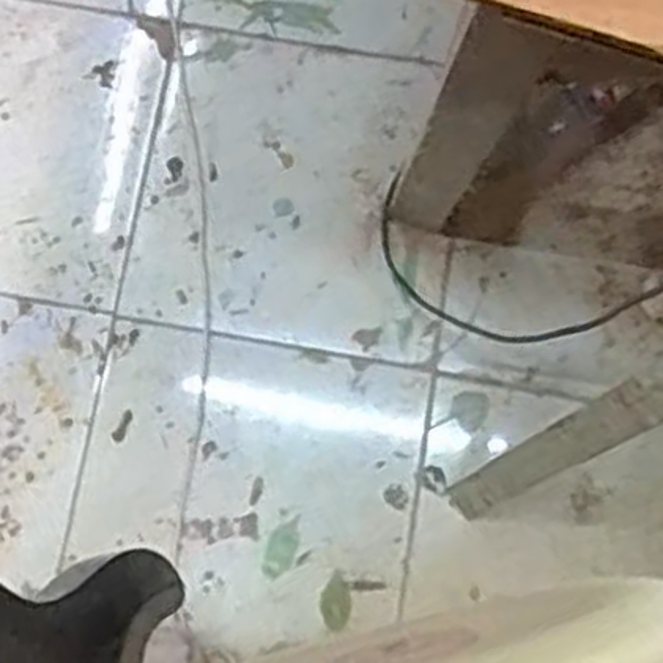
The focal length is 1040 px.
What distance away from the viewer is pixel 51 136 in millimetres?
1309

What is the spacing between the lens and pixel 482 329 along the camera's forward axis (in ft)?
4.147

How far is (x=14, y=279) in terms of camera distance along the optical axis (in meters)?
1.276

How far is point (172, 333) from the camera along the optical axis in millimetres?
1278

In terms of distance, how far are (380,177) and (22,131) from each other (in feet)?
1.519

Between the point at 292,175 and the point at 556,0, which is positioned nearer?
the point at 556,0

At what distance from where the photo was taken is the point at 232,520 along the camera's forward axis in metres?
1.247

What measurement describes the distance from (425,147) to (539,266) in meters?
0.337

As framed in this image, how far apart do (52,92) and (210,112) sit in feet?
0.684

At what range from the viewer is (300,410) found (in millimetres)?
1274

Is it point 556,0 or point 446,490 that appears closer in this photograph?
point 556,0

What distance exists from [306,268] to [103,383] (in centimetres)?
28.5

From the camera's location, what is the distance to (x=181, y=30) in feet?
4.375

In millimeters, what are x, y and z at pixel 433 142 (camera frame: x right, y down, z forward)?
(98, -183, 997)

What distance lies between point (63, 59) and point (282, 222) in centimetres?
36.2

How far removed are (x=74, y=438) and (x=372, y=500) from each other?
1.190ft

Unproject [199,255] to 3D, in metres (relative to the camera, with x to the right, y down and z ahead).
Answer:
(-0.166, -0.095, 1.291)

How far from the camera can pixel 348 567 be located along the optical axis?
124.2cm

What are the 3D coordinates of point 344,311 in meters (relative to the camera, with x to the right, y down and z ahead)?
(0.015, -0.027, 1.287)

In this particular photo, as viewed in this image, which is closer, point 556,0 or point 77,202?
point 556,0

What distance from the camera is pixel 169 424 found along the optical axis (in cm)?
126.4
